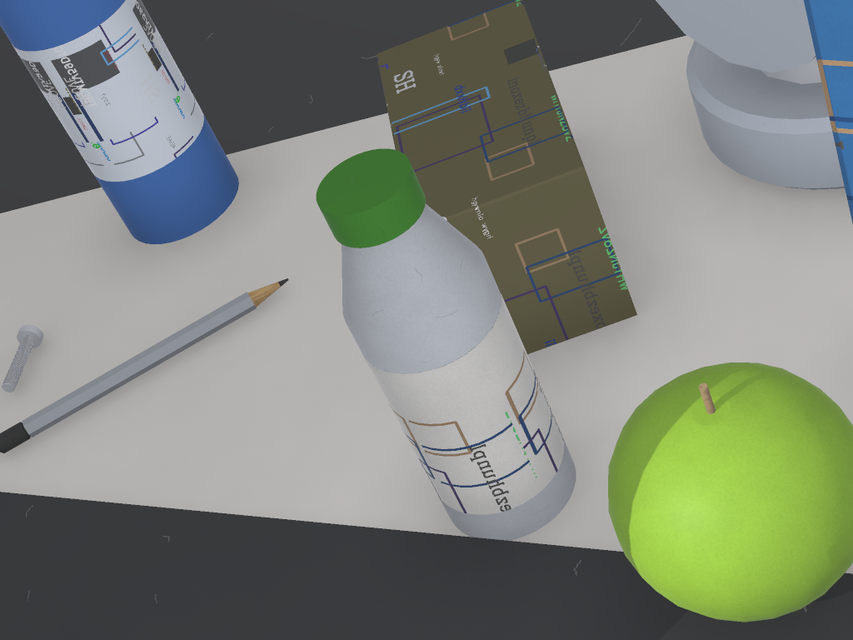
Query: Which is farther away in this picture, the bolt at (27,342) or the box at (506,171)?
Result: the bolt
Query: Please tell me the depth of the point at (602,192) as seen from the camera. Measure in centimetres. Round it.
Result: 63 centimeters
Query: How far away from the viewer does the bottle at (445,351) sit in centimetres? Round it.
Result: 45 centimeters
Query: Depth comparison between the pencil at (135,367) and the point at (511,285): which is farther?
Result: the pencil at (135,367)
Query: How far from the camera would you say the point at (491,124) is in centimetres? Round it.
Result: 56 centimeters
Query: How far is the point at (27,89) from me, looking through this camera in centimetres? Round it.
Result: 93 centimeters
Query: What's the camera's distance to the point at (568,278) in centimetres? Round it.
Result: 55 centimeters
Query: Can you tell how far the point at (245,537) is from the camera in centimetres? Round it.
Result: 55 centimeters
